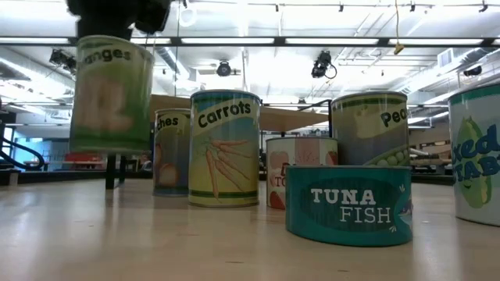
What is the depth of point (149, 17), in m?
0.345
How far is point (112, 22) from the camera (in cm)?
28.4
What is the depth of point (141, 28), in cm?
36.6
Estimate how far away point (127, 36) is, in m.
0.317
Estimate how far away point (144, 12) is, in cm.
33.9
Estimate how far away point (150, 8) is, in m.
0.333
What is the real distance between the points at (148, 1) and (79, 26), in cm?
8.8
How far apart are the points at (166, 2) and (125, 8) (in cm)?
5.8
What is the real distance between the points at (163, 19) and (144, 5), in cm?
2.8
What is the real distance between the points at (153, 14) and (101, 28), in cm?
9.1
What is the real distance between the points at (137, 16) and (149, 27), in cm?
2.5
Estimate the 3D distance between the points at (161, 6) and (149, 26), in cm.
3.7
